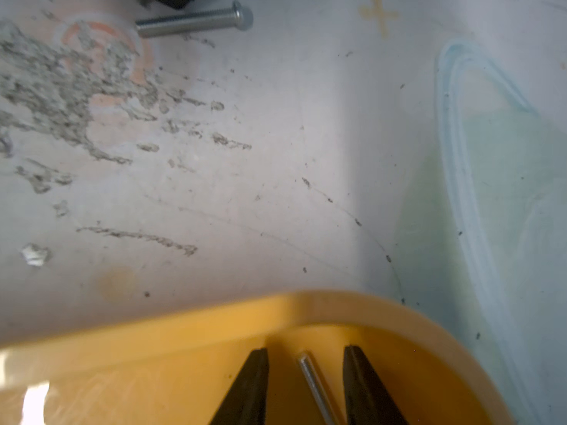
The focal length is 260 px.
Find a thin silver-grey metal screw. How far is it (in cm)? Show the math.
Location: (224, 17)
Opposite edges: (135, 24), (242, 14)
Apparent span = sqrt((242 - 135)^2 + (24 - 14)^2) = 107 px
Real span: about 4.6 cm
Depth = focal length * real span / apparent span = 260 * 4.6 / 107 = 11.2 cm
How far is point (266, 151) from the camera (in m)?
0.119
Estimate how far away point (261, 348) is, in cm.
9.8
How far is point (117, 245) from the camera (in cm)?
9.8
